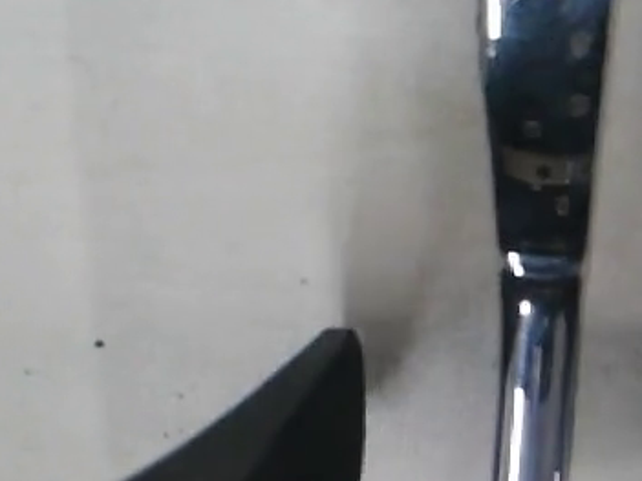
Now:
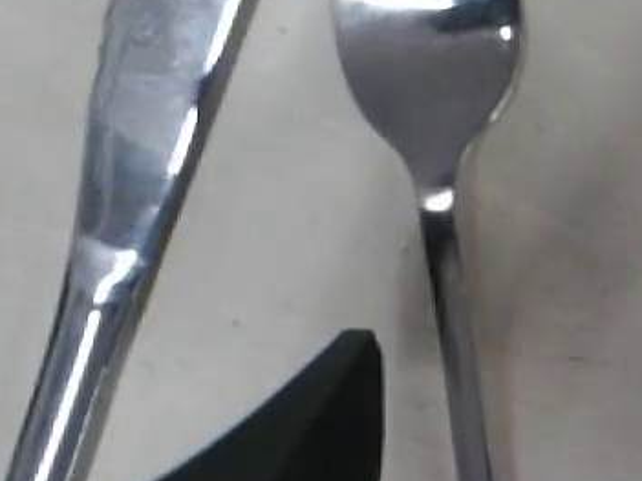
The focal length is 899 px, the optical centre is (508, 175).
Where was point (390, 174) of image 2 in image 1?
out of view
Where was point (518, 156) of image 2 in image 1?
out of view
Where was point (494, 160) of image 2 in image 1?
out of view
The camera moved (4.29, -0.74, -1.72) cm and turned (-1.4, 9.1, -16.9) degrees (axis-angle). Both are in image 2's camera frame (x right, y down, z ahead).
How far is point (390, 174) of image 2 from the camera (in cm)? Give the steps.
Same point in image 1: out of view, so can't triangulate
Depth by eye: about 13.2 cm
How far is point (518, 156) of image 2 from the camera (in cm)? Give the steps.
Same point in image 1: out of view, so can't triangulate
Depth by eye: about 13.0 cm
